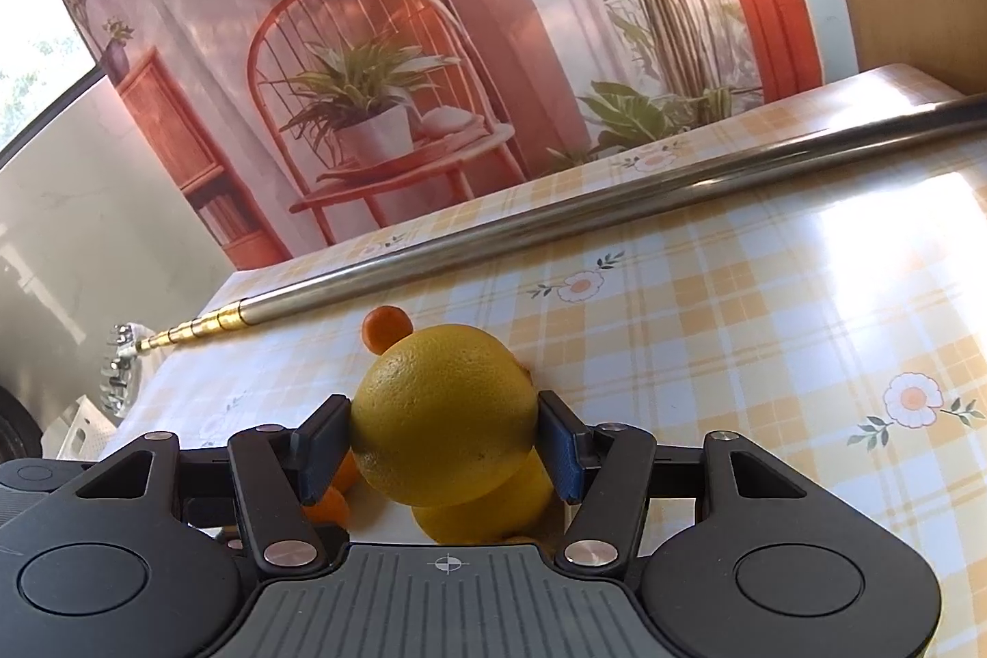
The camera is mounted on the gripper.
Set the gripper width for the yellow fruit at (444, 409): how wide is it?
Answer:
47 millimetres
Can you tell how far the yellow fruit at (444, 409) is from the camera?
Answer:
119 millimetres
